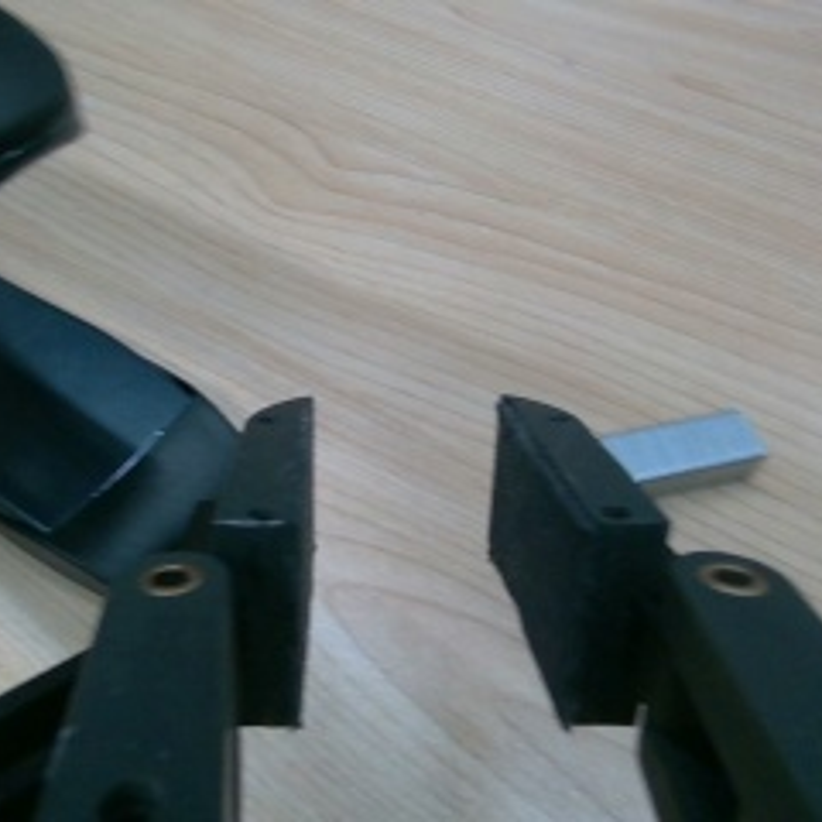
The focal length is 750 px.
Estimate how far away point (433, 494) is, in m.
0.167
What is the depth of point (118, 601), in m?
0.066
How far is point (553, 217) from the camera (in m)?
0.220
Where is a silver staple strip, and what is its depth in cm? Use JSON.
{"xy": [686, 450], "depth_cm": 15.9}
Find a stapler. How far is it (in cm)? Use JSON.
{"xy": [29, 392], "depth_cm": 17.0}
